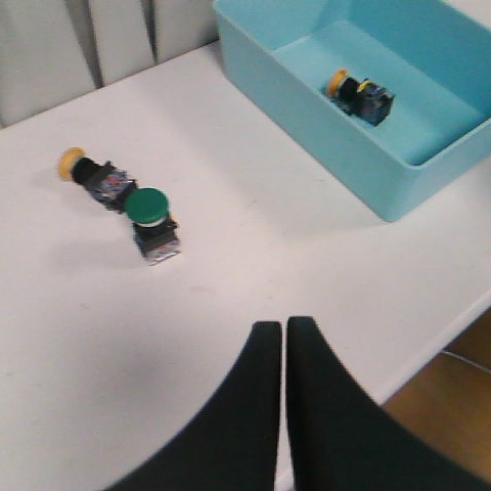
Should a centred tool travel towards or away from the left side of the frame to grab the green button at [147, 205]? towards
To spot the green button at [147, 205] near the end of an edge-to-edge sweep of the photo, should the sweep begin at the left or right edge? right
